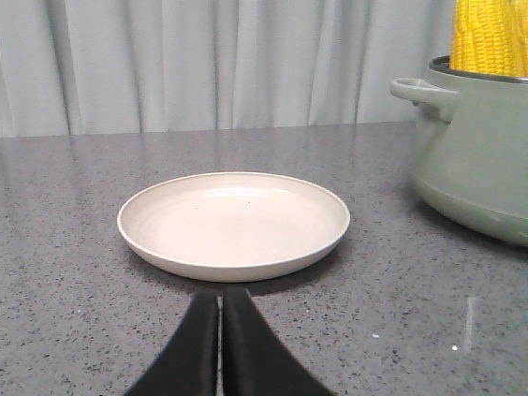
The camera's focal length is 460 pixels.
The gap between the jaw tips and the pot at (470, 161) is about 31.8 centimetres.
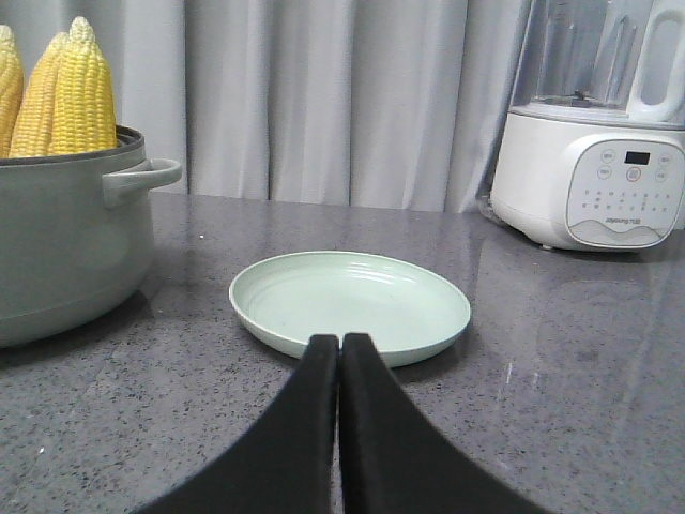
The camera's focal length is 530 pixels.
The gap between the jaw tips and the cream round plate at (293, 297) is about 35.5 centimetres.
